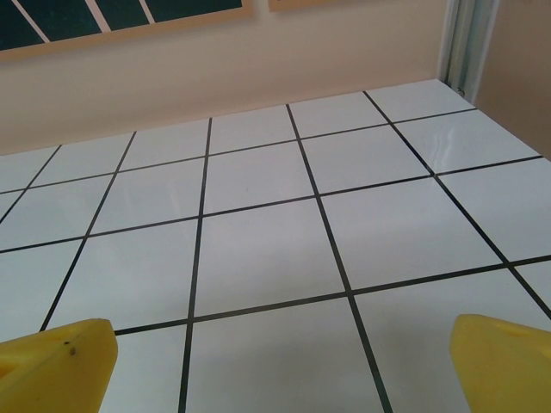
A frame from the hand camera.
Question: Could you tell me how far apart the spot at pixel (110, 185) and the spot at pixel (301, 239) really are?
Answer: Roughly 21.6 cm

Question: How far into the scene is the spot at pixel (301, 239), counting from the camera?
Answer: Roughly 25.0 cm

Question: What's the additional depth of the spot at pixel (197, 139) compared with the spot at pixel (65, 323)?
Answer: Roughly 17.4 cm

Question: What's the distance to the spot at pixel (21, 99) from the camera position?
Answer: Roughly 43.5 cm

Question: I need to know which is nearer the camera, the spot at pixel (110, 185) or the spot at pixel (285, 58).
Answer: The spot at pixel (110, 185)

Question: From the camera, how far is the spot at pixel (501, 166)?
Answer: Roughly 28.2 cm

